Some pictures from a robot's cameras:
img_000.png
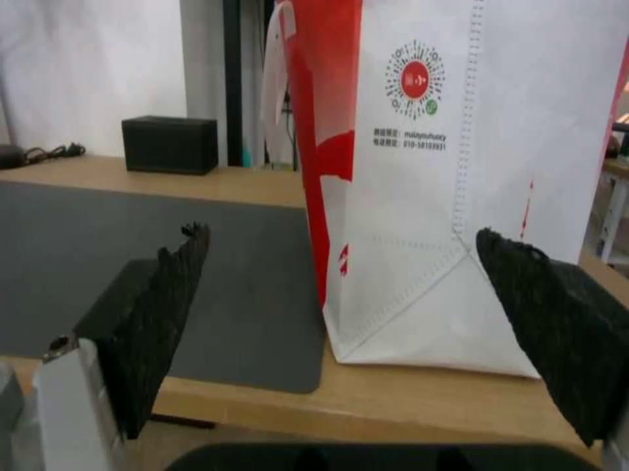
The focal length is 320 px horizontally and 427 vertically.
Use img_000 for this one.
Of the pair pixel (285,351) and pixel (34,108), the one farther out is pixel (34,108).
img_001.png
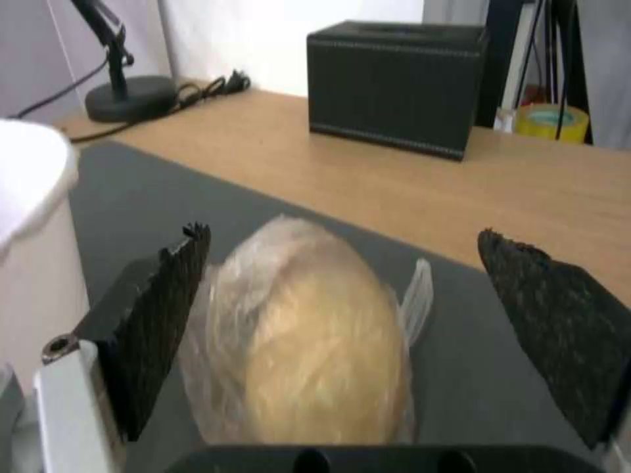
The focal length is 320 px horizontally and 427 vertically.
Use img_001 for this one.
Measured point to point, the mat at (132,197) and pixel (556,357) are 354 millimeters apart.
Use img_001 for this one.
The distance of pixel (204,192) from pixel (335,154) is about 152 millimeters.
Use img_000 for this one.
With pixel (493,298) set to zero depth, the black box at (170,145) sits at 509 millimeters.
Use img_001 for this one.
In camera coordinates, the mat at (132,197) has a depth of 327 millimeters.
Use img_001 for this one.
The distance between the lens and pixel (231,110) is 519 millimeters.
